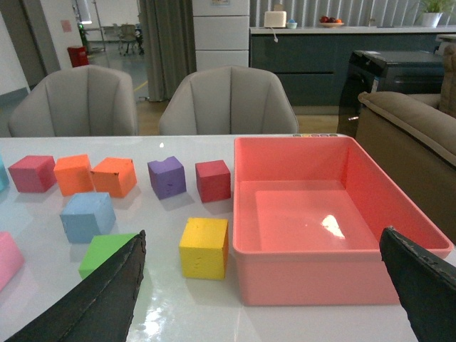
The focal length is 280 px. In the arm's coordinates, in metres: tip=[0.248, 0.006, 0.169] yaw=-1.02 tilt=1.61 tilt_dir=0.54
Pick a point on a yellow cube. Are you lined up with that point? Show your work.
Yellow cube: pixel (204, 246)
Spot straight below the gripper: below the image
Offset right in the image ≈ -0.044 m
Offset up in the image ≈ 0.210 m
Image right, in the arm's axes = (cos(yaw), sin(yaw)) = (cos(-1.02), sin(-1.02)) = (0.523, -0.852)
Image up, in the arm's axes = (-sin(yaw), cos(yaw)) = (0.852, 0.523)
Move = offset right × image right + offset up × image up = -0.044 × (0.523, -0.852) + 0.210 × (0.852, 0.523) = (0.156, 0.147) m
Goal = tip + move = (0.248, 0.006) + (0.156, 0.147) = (0.404, 0.153) m
Distance to move = √(0.156² + 0.147²) = 0.214 m
Lined up (within 0.02 m)? 0.214 ≥ 0.02, so no
